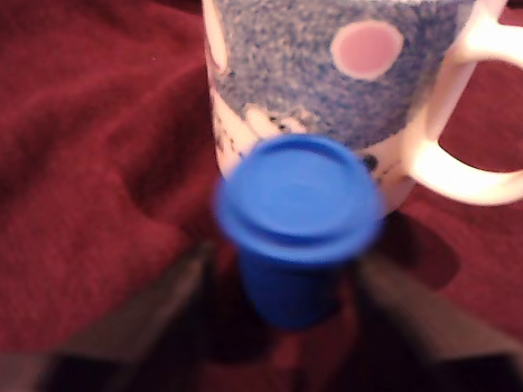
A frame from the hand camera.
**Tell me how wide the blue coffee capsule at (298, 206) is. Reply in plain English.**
From the image, the width of the blue coffee capsule at (298, 206) is estimated at 1.3 inches.

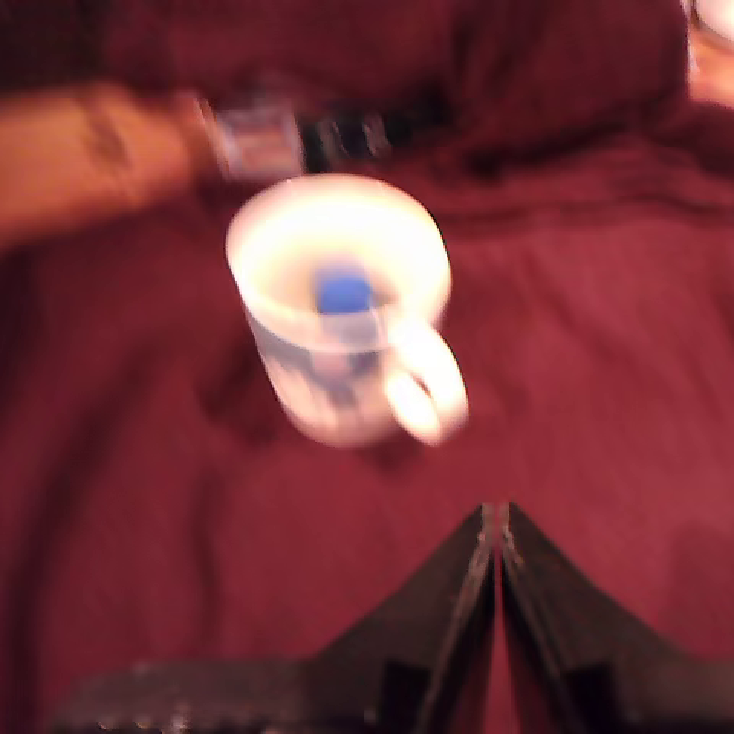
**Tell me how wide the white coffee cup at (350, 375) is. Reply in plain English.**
From the image, the width of the white coffee cup at (350, 375) is estimated at 3.0 inches.

